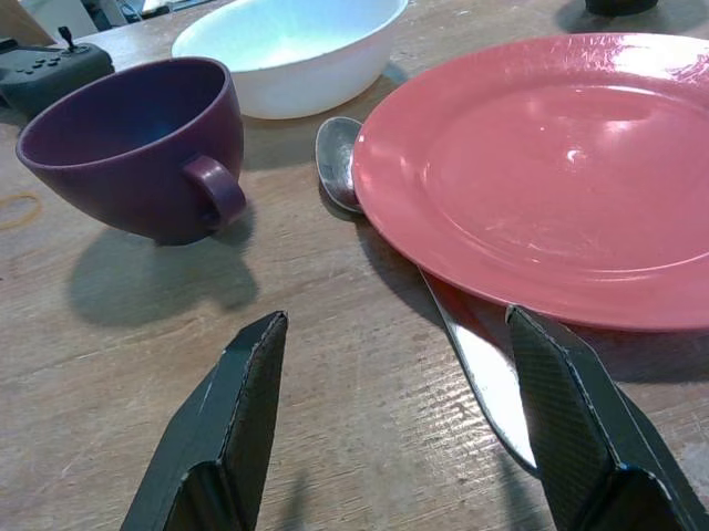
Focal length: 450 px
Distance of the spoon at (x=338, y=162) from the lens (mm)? ~233 mm.
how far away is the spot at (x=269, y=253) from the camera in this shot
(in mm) ~217 mm.
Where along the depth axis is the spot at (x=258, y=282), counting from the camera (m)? ~0.205 m.
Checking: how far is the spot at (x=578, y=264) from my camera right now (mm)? ~168 mm.
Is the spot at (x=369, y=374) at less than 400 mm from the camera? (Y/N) Y.
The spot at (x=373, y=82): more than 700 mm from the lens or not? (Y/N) N.
